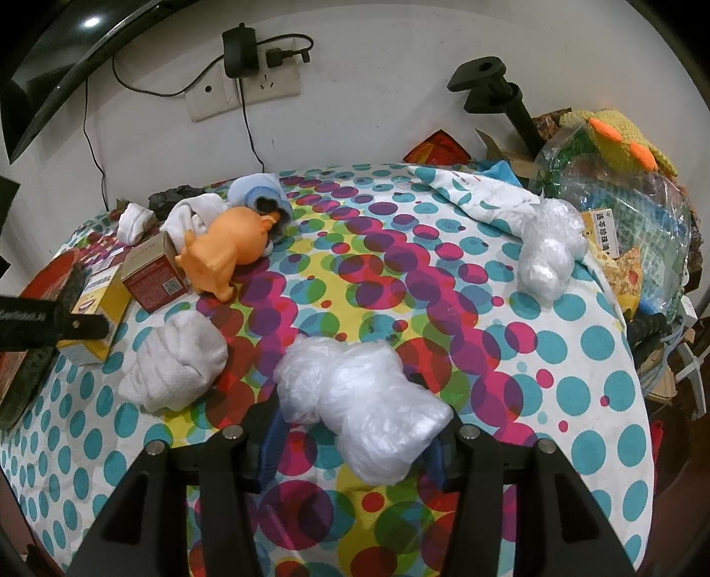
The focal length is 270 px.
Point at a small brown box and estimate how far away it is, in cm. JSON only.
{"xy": [151, 277], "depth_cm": 16.5}
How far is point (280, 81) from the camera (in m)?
0.25
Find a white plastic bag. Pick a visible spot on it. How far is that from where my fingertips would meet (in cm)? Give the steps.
Where the fingertips would meet: at (352, 382), depth ≈ 12.9 cm
White plastic bag: at (383, 417), depth ≈ 7.4 cm
Ahead = object depth - fingertip depth = 7.4 - 12.9 = -5.5 cm
Right of the fingertips ≈ 0.8 cm
Down from the fingertips ≈ -0.4 cm
Distance = √(ahead² + right² + down²) = √((-5.5)² + 0.8² + (-0.4)²) = 5.6 cm
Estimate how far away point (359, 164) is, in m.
0.35
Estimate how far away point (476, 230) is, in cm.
21.5
